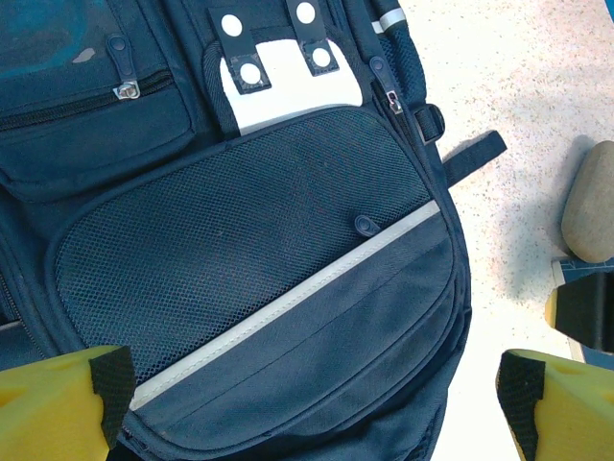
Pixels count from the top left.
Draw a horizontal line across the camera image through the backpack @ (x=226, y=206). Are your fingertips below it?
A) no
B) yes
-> B)
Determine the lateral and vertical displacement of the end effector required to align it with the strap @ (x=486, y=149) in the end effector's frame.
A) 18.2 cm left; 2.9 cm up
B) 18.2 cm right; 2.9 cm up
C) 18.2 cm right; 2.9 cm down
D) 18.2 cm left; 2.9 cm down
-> C)
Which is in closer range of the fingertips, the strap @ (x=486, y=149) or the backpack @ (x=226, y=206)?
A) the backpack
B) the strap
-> A)
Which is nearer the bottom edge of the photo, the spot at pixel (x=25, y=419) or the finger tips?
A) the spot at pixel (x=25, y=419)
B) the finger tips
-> A)
